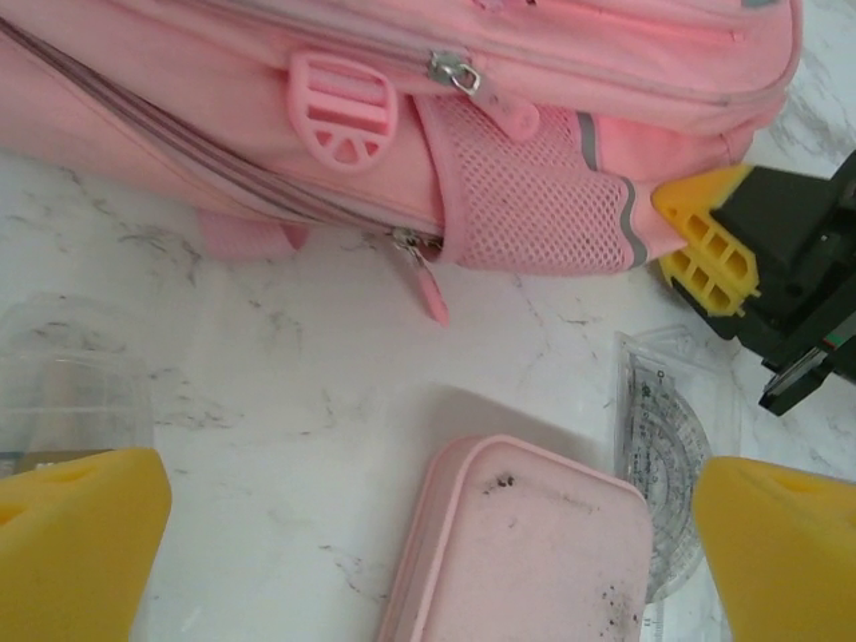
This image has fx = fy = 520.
I need to move sideways to line up with the flat pink pencil case at x=528, y=554, and the move is 3.2 centimetres to the right.
From the lens, the flat pink pencil case at x=528, y=554 is about 17.0 centimetres away.
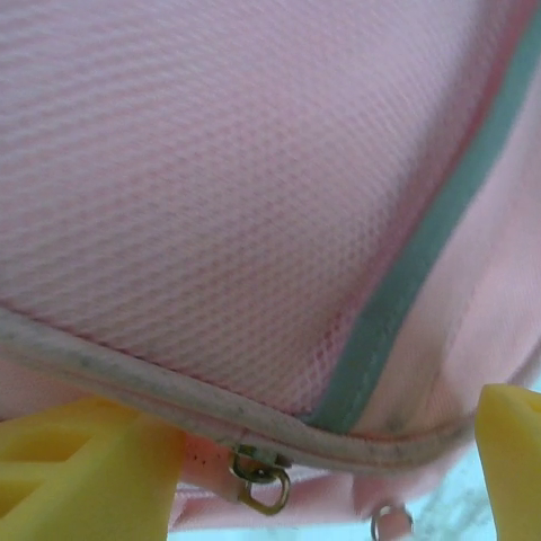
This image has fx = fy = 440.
I need to move sideways to line up with the grey-green strip at x=420, y=271, and the move is 1.7 centimetres to the right.
From the lens, the grey-green strip at x=420, y=271 is about 8.6 centimetres away.
